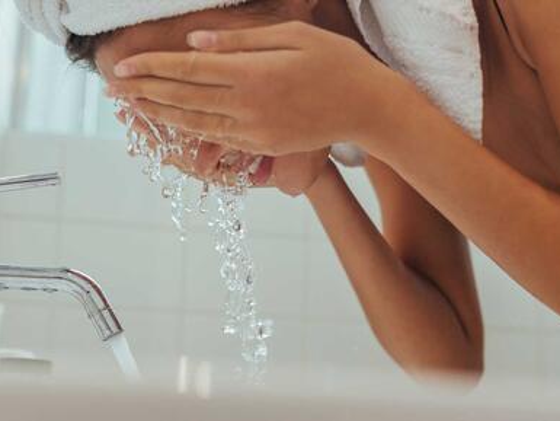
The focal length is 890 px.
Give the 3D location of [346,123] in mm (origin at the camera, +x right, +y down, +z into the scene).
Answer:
(43, -56, 577)

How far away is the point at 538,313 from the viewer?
1623mm

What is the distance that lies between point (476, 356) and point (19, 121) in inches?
39.4

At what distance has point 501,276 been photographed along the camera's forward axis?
1631 mm

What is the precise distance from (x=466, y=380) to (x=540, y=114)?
510 millimetres

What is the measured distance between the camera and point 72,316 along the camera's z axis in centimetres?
149

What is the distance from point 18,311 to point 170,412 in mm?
1310

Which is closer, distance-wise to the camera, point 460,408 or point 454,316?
point 460,408

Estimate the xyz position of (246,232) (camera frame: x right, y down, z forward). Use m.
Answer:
(-0.06, 0.04, 1.56)

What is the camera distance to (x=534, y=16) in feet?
2.09

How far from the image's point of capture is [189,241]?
1.55 m

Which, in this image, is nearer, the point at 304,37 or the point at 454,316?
the point at 304,37

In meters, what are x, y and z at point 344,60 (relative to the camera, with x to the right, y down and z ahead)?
(0.04, -0.09, 0.56)

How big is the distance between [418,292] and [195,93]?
1.40 feet

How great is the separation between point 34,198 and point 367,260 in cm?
83

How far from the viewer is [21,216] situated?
1522 mm

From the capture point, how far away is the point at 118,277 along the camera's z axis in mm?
1520

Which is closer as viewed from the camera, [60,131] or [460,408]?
[460,408]

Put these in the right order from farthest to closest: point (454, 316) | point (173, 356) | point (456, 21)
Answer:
point (173, 356), point (454, 316), point (456, 21)

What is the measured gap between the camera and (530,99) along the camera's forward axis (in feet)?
2.45

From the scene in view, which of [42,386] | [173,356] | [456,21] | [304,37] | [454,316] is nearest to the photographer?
[42,386]

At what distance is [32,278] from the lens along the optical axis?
2.43 ft

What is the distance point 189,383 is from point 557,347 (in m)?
1.48
